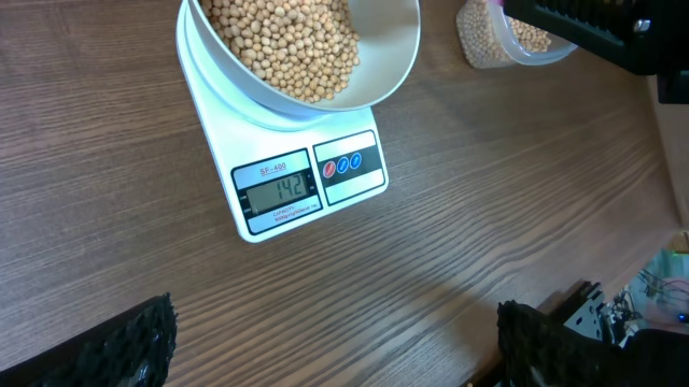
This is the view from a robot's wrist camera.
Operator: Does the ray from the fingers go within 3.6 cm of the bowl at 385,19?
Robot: No
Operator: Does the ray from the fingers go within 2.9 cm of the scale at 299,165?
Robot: No
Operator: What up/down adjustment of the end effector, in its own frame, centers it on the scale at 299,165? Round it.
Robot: Go 0.04 m down.
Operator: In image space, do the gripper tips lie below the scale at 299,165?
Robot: Yes.
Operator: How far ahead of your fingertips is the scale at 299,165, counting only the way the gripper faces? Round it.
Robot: The scale at 299,165: 0.20 m.
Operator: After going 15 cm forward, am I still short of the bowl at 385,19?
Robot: Yes
